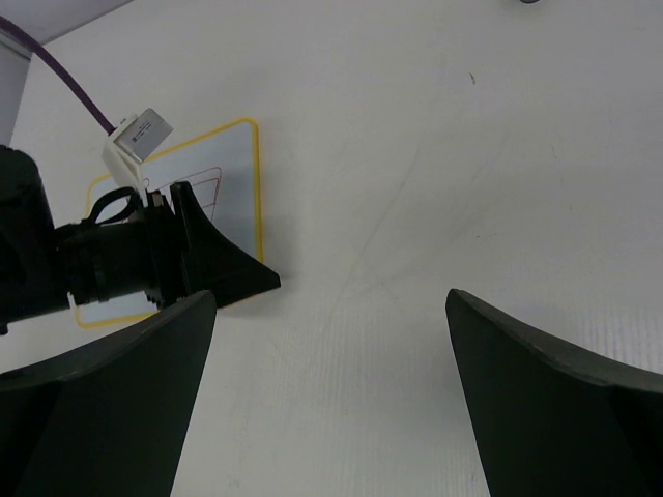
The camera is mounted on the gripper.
Query: Depth estimate for the surface at column 58, row 332, please. Use meters.
Result: 0.549 m
Query: camera to the surface at column 513, row 148 distance pls
Use meters.
Result: 0.325 m
Query: Distance of the surface at column 207, row 157 from the lens, in meters?
Result: 0.484 m
Query: Looking at this photo, what's the depth of the surface at column 633, row 392, in meters?
Result: 0.060 m
Query: Estimate the camera's range to the surface at column 428, row 236. Use meters.
Result: 0.342 m
Query: What is the depth value of the surface at column 411, row 44, in meters?
Result: 0.390 m
Query: the depth at the surface at column 71, row 38, in meters?
Result: 0.720 m
Query: Let me check the distance from the surface at column 633, row 392 to the surface at column 513, row 148. Use meters.
Result: 0.302 m
